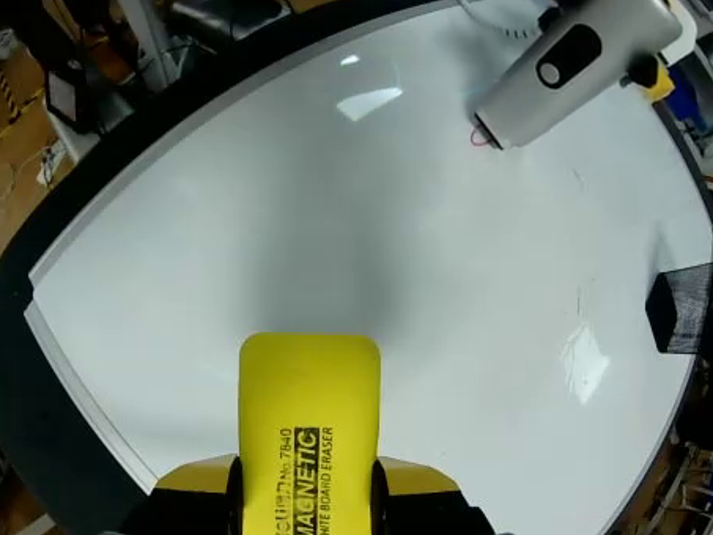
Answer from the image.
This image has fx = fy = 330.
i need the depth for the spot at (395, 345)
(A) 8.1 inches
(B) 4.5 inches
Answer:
A
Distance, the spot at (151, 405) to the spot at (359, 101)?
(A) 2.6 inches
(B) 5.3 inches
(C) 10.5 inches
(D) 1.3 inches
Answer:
C
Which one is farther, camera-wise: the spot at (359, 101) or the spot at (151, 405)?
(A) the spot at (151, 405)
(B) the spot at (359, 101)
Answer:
B
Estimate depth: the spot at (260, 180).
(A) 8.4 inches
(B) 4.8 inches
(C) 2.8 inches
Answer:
A
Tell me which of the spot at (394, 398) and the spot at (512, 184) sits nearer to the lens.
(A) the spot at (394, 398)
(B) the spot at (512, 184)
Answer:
A
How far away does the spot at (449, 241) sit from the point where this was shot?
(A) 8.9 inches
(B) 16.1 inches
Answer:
A
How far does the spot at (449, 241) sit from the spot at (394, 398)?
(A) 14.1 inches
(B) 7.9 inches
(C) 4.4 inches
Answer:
C
